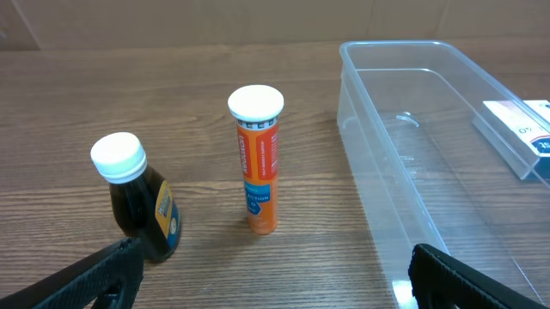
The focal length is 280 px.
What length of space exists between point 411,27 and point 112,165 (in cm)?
61.4

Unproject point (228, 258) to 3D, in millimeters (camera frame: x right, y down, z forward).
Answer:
(-41, 88, 238)

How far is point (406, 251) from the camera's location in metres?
0.19

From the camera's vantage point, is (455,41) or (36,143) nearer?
(36,143)

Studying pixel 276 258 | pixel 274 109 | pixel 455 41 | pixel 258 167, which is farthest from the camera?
pixel 455 41

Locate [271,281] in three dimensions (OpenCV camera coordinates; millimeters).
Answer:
(-4, 101, 224)

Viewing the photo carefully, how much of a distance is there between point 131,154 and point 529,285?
315 millimetres

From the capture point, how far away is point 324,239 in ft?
0.82

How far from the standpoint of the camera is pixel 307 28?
0.56 meters

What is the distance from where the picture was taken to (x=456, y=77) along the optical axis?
304 millimetres

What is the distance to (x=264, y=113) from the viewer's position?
160mm

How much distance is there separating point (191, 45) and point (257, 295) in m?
0.51

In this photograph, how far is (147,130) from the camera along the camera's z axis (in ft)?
1.20

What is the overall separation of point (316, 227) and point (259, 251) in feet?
0.19

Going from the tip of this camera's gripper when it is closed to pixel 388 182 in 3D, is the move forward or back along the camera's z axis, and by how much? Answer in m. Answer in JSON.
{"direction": "forward", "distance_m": 0.107}

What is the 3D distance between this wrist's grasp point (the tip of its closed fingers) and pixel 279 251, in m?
0.16

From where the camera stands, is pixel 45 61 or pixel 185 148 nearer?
pixel 185 148

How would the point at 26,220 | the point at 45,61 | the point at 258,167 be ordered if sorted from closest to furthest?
the point at 258,167, the point at 26,220, the point at 45,61

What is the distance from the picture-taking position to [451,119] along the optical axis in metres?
0.32

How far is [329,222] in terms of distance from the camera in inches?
10.39

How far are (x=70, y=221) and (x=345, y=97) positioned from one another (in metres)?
0.31

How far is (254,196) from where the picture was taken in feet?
0.70

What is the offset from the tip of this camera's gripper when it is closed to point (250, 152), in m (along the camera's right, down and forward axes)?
(-0.016, -0.036, 0.084)

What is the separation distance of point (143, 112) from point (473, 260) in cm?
42.1

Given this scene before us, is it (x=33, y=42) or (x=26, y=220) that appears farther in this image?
(x=33, y=42)

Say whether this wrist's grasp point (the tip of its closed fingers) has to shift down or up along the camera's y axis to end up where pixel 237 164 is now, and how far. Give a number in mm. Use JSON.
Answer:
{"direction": "up", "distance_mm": 24}

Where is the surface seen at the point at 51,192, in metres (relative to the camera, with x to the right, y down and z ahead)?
(-0.237, 0.039, 0.290)
